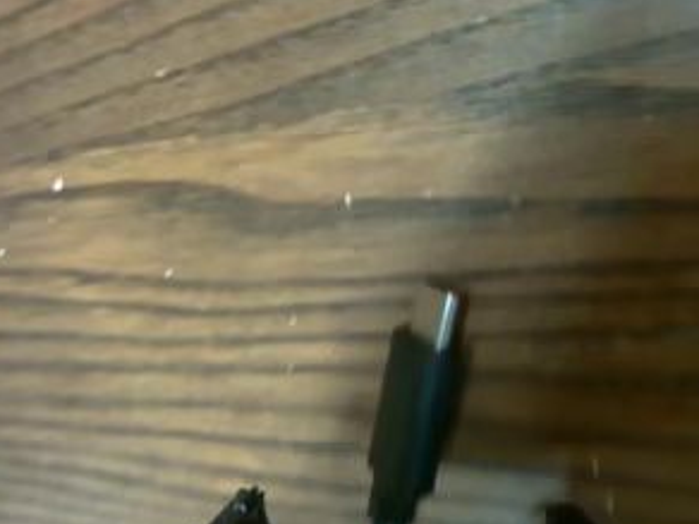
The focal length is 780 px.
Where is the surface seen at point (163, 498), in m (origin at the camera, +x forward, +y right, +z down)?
(0.137, -0.031, 0.041)

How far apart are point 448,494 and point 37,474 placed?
8.2 centimetres

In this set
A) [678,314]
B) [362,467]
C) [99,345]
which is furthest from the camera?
[99,345]

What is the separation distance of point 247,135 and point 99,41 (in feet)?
0.103

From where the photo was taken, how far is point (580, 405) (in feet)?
0.329

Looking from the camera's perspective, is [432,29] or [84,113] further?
[84,113]

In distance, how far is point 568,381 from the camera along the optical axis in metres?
0.101

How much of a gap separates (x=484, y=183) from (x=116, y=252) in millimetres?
65

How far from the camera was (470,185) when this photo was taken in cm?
10.3

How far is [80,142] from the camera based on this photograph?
13.3cm

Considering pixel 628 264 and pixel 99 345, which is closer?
pixel 628 264

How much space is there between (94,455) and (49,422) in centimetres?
1.1

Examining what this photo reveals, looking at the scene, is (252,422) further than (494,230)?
Yes

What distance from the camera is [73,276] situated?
139 mm

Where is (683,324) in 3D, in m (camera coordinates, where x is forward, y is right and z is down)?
(0.093, 0.041, 0.008)

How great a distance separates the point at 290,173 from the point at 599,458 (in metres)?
0.059

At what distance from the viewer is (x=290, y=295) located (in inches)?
4.67

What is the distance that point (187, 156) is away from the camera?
0.123 m

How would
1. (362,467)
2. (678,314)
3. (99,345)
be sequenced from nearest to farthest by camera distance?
1. (678,314)
2. (362,467)
3. (99,345)

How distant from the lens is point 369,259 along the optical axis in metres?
0.111

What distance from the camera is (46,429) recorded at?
14.7 cm

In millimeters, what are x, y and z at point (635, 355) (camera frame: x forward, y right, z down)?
(96, 36, 12)

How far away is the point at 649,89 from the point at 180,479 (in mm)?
97
